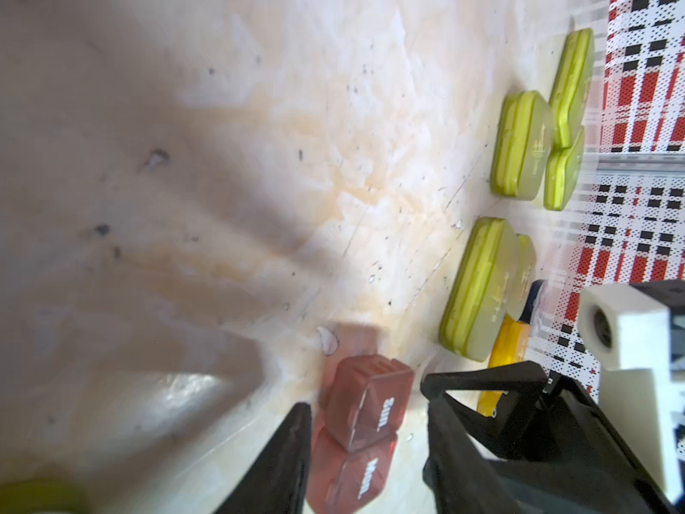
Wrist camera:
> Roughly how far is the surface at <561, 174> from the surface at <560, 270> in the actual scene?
About 334 millimeters.
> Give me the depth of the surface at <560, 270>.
About 552 millimeters.
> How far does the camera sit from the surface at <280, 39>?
About 84 millimeters.
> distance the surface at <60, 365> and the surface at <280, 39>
About 92 millimeters.
